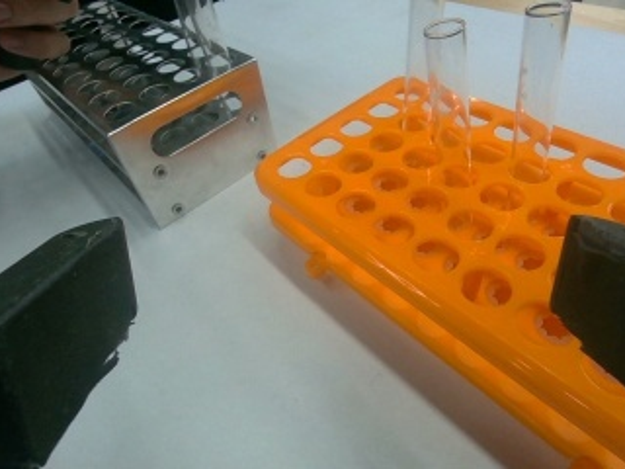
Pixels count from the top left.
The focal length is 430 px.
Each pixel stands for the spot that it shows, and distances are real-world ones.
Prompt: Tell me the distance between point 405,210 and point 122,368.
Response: about 16 centimeters

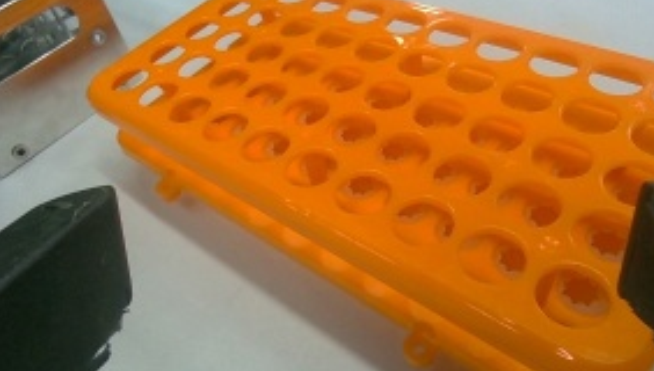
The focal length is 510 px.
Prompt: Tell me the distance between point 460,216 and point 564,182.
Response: about 3 centimeters

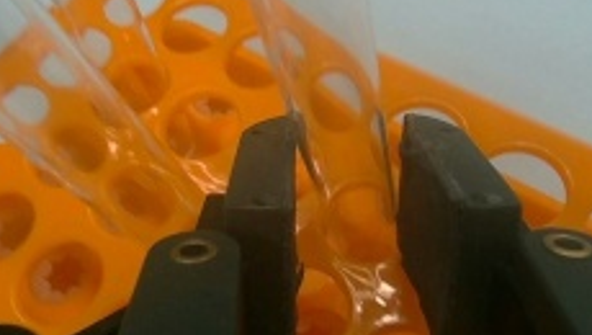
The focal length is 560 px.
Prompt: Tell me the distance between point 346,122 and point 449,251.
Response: about 2 centimeters

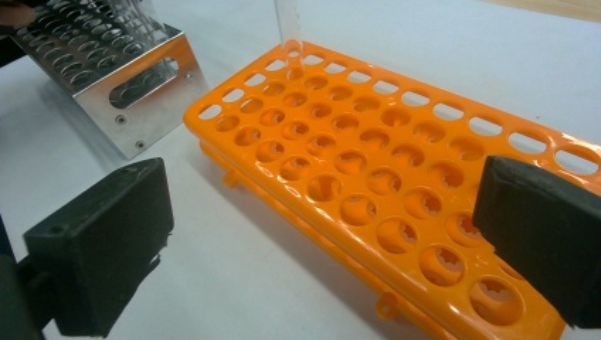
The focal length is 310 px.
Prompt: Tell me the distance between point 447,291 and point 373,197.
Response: about 5 centimeters

